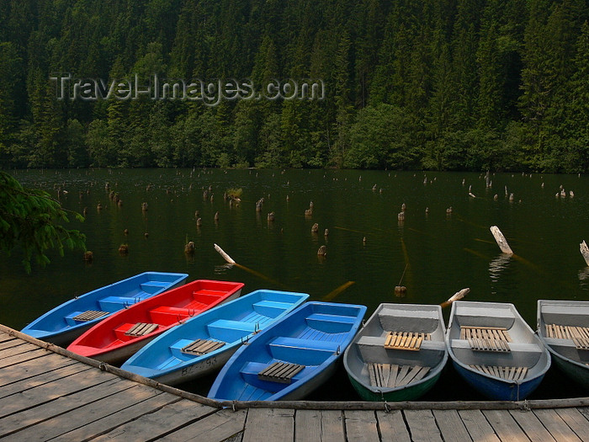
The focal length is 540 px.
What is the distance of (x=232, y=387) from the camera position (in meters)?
9.41

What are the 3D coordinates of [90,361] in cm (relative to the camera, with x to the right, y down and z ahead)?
(-265, 183, 700)

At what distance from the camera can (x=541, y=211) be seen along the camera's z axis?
130 ft

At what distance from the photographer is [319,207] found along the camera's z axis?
142 ft

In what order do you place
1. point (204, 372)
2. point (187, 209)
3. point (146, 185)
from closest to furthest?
point (204, 372), point (187, 209), point (146, 185)

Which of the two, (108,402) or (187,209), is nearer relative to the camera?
(108,402)

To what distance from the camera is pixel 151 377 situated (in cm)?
934

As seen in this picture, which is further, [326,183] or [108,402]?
[326,183]

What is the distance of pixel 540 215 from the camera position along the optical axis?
38000mm

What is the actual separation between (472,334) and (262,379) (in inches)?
212

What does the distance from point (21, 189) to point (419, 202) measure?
42.6 m

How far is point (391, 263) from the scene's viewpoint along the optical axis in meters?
23.5

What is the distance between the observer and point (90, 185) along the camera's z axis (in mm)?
64562

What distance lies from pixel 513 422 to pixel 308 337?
7526 millimetres

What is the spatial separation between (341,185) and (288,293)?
160ft

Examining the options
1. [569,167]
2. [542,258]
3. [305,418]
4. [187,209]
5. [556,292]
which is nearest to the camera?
[305,418]

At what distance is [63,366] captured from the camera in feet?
22.7

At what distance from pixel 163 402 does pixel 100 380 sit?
1.08 meters

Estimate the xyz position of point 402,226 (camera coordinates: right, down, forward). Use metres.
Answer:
(6.74, 0.31, 33.59)

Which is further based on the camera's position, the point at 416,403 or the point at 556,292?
the point at 556,292

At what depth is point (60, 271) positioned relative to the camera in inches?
869

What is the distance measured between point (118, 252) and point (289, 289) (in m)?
10.3

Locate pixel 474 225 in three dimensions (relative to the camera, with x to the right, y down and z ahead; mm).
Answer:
(11305, 264, 33750)
